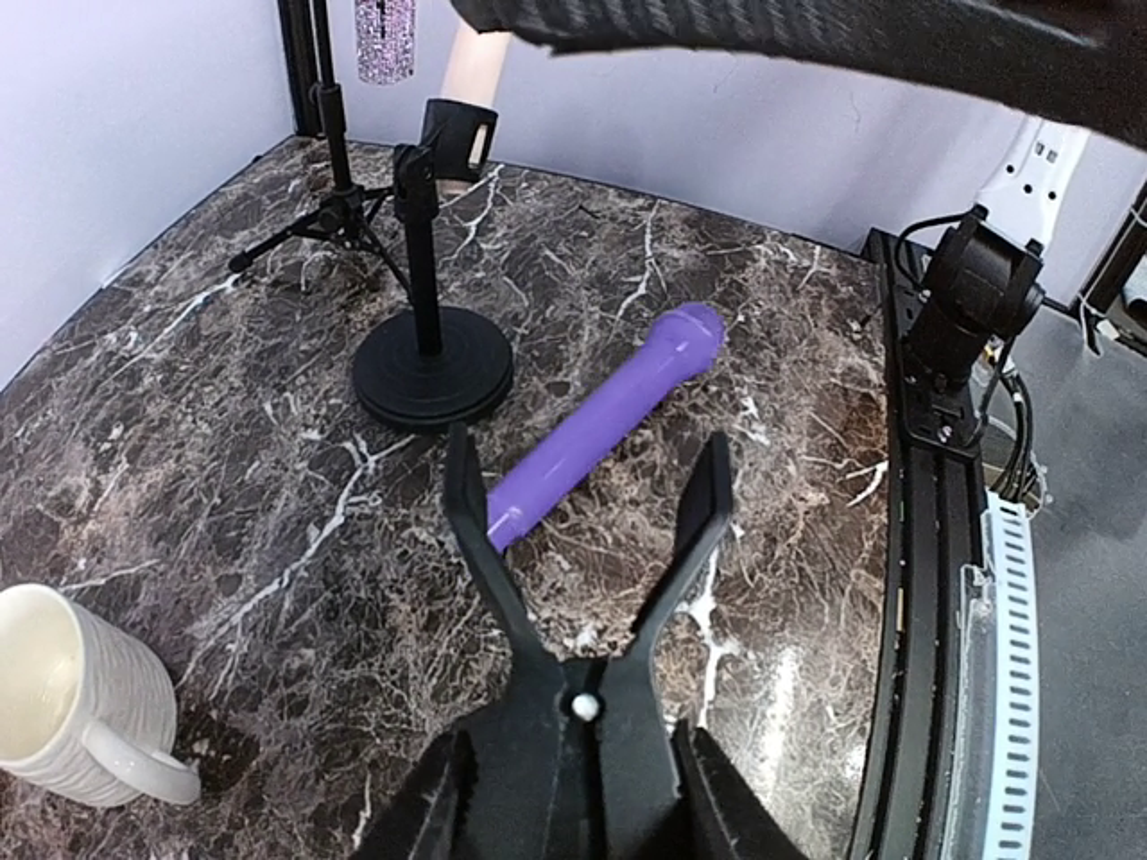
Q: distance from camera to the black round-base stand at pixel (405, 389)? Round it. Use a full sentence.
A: The depth of the black round-base stand at pixel (405, 389) is 15in.
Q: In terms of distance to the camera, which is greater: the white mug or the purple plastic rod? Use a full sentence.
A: Ranking the white mug and the purple plastic rod by depth, the farther comes out as the purple plastic rod.
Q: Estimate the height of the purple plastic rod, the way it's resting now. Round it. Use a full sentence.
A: In this pose, the height of the purple plastic rod is 2in.
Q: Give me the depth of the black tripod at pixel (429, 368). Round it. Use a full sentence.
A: From where the picture was taken, the black tripod at pixel (429, 368) is about 16in away.
